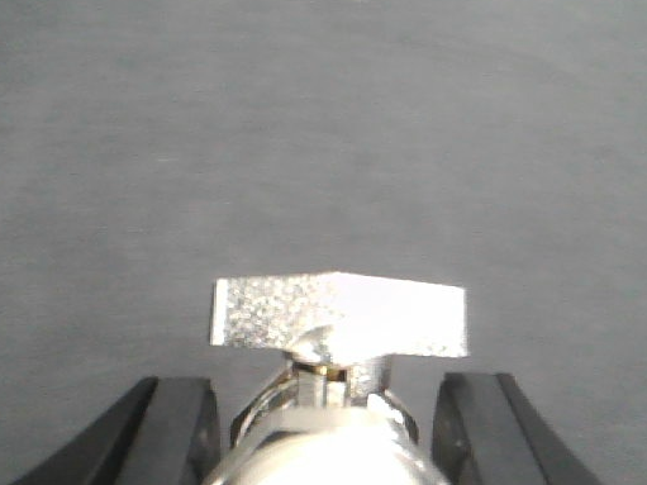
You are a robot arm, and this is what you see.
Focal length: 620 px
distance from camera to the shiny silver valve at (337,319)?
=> 4.6 inches from the camera.
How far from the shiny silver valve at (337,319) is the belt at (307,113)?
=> It's about 16.8 inches.
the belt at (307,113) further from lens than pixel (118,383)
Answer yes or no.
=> Yes
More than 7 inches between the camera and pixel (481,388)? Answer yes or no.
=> No
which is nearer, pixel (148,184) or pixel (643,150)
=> Pixel (148,184), I think.
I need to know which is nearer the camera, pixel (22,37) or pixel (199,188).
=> Pixel (199,188), by the look of it.
